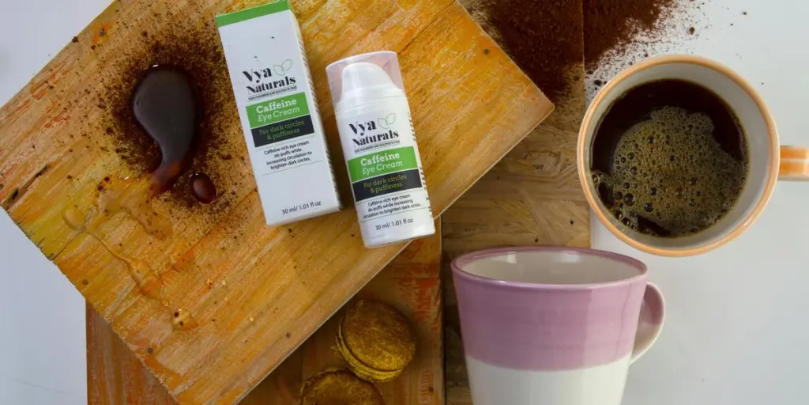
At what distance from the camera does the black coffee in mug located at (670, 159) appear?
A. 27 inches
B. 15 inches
B. 15 inches
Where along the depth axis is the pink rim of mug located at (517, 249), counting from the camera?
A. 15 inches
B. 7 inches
A. 15 inches
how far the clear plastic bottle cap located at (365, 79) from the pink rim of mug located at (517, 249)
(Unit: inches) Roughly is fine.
5 inches
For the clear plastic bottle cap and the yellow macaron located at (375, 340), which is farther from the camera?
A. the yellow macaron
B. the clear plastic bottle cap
A. the yellow macaron
